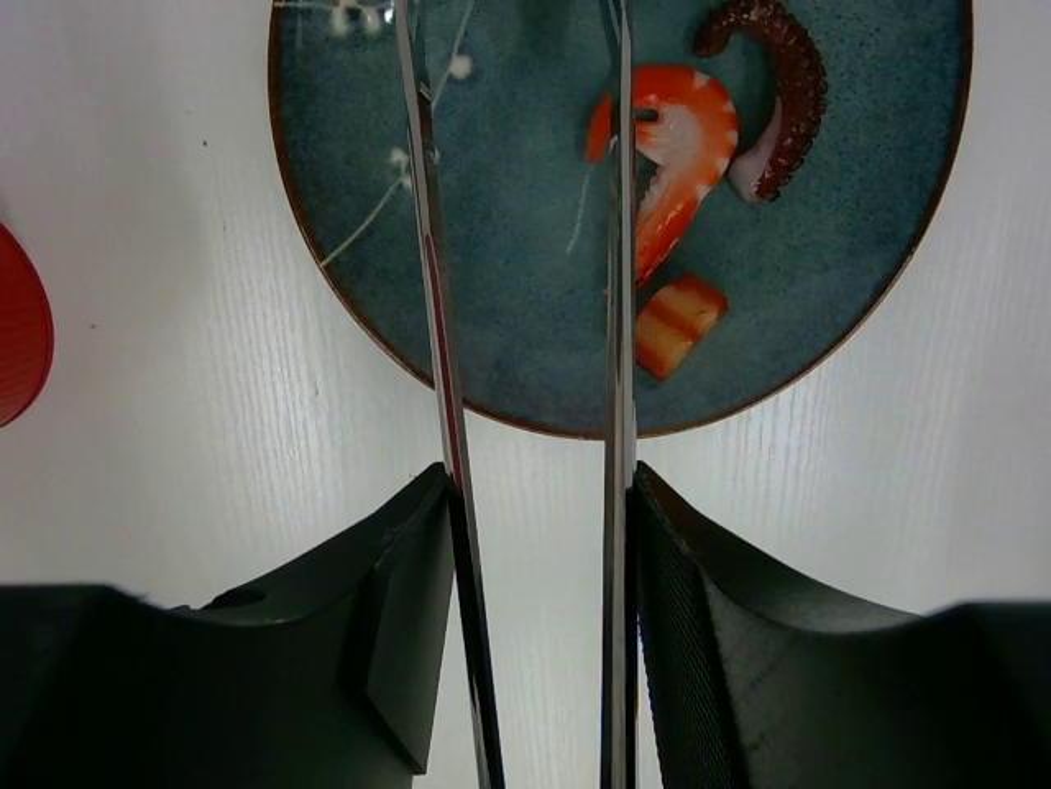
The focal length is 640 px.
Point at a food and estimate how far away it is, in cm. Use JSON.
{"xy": [683, 311], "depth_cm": 21.0}
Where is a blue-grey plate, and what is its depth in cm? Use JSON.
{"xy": [805, 263], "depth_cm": 21.7}
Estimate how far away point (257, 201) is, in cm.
22.6
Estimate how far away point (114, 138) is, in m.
0.219
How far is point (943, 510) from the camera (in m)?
0.265
